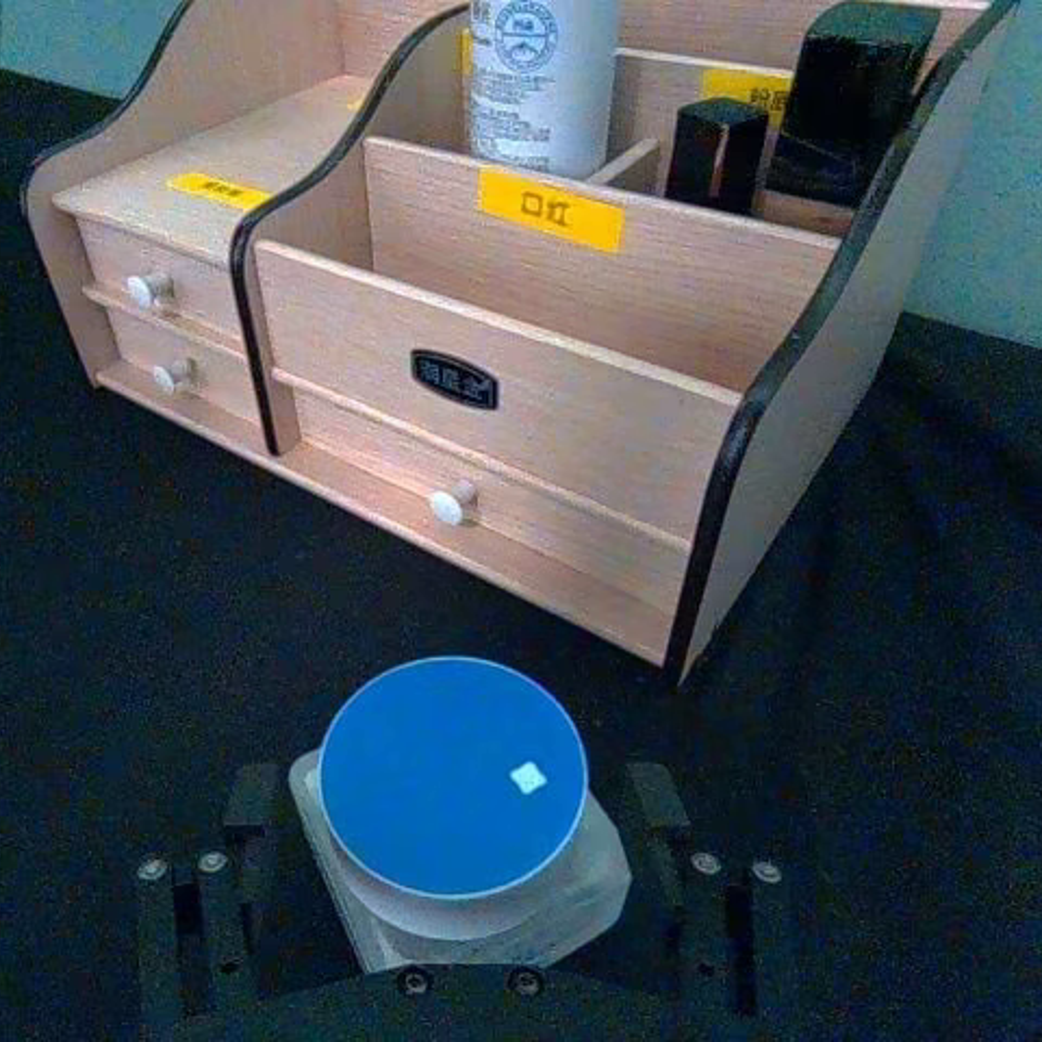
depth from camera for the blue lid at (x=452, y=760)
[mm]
Estimated at 170 mm.
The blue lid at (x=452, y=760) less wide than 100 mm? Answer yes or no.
yes
